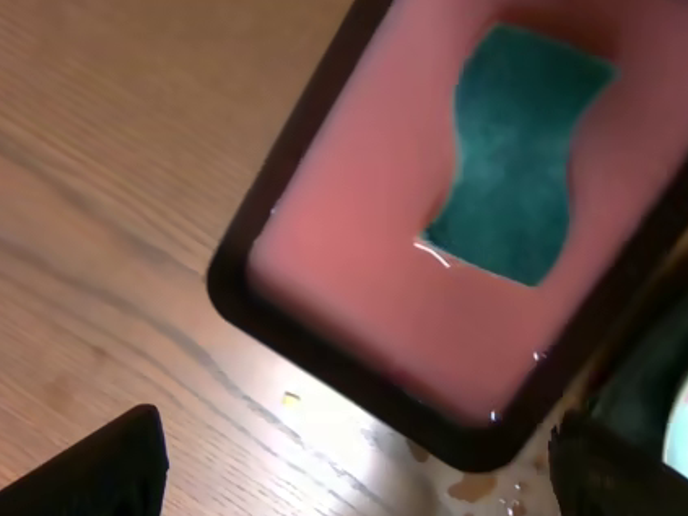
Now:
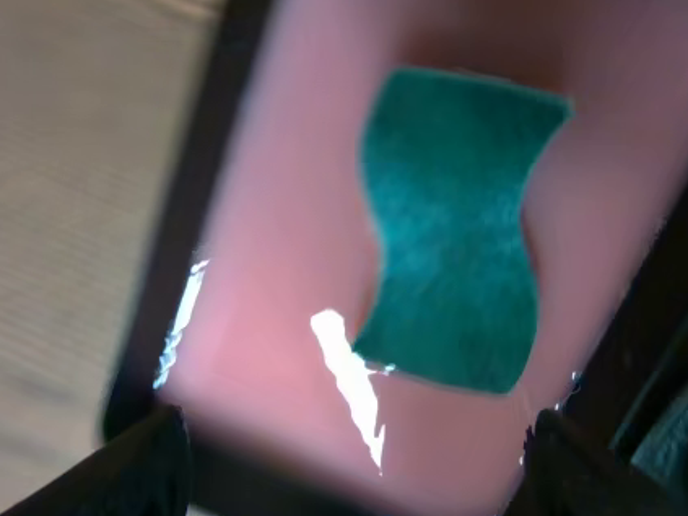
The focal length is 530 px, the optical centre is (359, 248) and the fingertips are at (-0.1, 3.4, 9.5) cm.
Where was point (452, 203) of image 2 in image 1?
[520, 131]
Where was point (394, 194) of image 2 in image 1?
[477, 117]
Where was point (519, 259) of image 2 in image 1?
[561, 184]
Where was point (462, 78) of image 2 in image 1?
[543, 39]
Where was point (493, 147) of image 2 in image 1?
[557, 92]
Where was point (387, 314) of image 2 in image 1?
[456, 209]
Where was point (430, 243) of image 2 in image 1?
[498, 159]
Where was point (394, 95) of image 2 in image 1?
[493, 41]
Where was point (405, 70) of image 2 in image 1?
[503, 25]
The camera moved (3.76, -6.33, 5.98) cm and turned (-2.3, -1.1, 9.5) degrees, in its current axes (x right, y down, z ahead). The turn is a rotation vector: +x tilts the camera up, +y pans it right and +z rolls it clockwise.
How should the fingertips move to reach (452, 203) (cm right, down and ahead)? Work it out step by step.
Same point in image 1: (520, 131)
Lens distortion: small
With the camera's turn undone = (520, 131) rotated by (2.3, 1.1, -9.5) degrees = (509, 81)
Disparity in y = 81 - 203 = -122 px
Pixels from centre = 81 - 248 = -167 px
Depth = (focal length * move down - pixels from centre * move ahead) / disparity = (530 * (-6.33) - (-167) * 5.98) / (-122) = (-3354.9 - (-998.66)) / (-122) = -2356.24 / (-122) = 19.3 cm
Right of the camera = (x - centre x) * depth / focal length = (452 - 359) * 19.3 / 530 = 3.4 cm
Down from the camera = (y - centre y) * depth / focal length = (203 - 248) * 19.3 / 530 = -1.6 cm
Offset = (right, down, depth) - fingertips = (3.4, -1.6, 19.3) - (-0.1, 3.4, 9.5) = (3.5, -5.0, 9.8) cm
Would the fingertips close on that exact spot? no
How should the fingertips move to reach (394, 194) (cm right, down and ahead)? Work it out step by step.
Same point in image 1: (477, 117)
Lens distortion: small
With the camera's turn undone = (477, 117) rotated by (2.3, 1.1, -9.5) degrees = (464, 75)
Disparity in y = 75 - 194 = -119 px
Pixels from centre = 75 - 248 = -173 px
Depth = (focal length * move down - pixels from centre * move ahead) / disparity = (530 * (-6.33) - (-173) * 5.98) / (-119) = (-3354.9 - (-1034.54)) / (-119) = -2320.36 / (-119) = 19.5 cm
Right of the camera = (x - centre x) * depth / focal length = (394 - 359) * 19.5 / 530 = 1.3 cm
Down from the camera = (y - centre y) * depth / focal length = (194 - 248) * 19.5 / 530 = -2.0 cm
Offset = (right, down, depth) - fingertips = (1.3, -2.0, 19.5) - (-0.1, 3.4, 9.5) = (1.4, -5.4, 10.0) cm
Would the fingertips close on that exact spot? no
